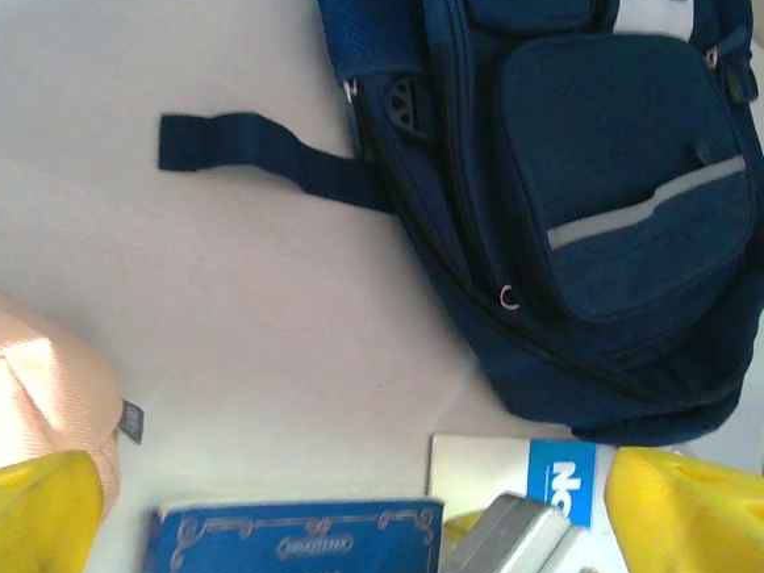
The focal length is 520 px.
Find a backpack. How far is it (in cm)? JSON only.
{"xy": [555, 134], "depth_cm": 27.0}
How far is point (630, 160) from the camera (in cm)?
30.3
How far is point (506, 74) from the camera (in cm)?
25.3
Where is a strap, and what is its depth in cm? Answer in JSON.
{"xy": [195, 143], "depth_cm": 22.9}
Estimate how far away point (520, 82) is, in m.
0.259
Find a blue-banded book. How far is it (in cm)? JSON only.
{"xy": [297, 551], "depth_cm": 22.8}
